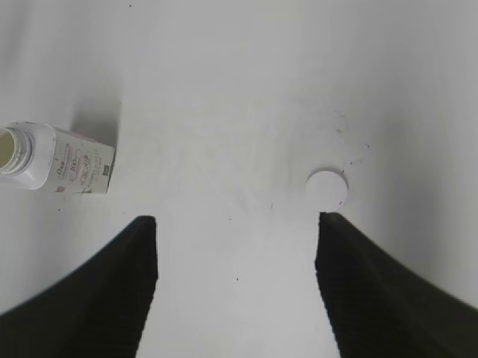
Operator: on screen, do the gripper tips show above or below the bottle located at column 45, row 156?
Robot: below
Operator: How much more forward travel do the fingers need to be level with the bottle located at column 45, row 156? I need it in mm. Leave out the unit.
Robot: 189
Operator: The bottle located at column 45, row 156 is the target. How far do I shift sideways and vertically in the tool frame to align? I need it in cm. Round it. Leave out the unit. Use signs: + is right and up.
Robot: (-16, -5)
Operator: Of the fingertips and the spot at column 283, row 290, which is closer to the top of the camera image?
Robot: the fingertips
